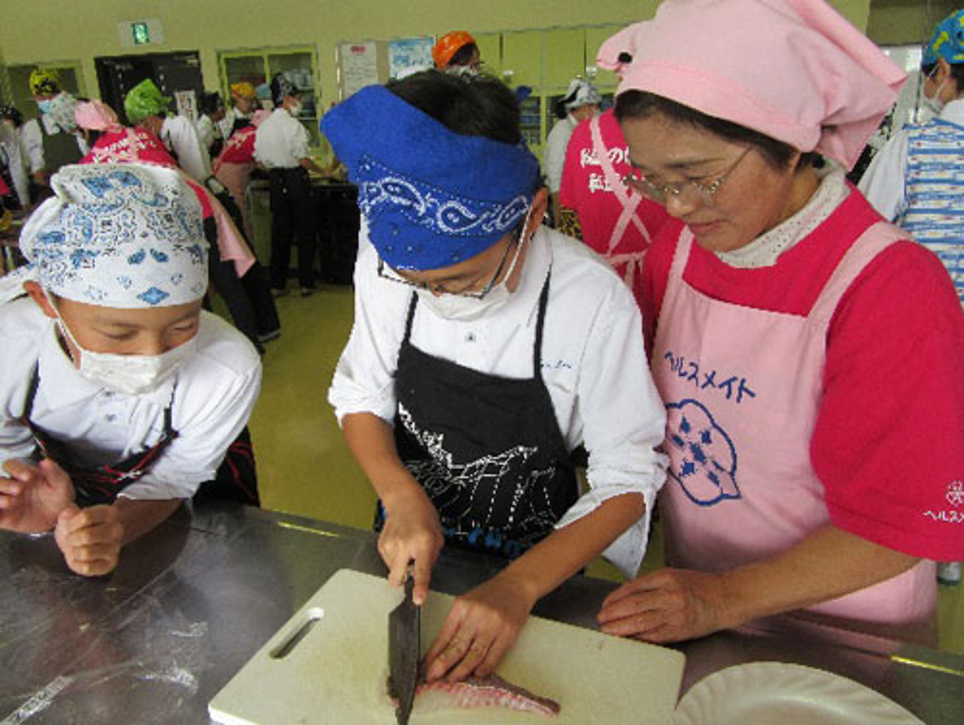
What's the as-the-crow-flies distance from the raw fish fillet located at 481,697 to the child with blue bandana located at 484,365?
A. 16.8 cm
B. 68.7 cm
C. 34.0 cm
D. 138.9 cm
C
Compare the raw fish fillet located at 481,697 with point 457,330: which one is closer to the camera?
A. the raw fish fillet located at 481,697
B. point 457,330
A
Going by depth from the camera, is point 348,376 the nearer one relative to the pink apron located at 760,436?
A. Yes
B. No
B
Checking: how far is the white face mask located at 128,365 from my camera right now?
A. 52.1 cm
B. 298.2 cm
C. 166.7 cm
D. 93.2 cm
D
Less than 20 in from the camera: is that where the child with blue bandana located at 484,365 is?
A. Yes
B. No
B
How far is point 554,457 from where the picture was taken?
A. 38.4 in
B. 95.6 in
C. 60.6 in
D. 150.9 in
A
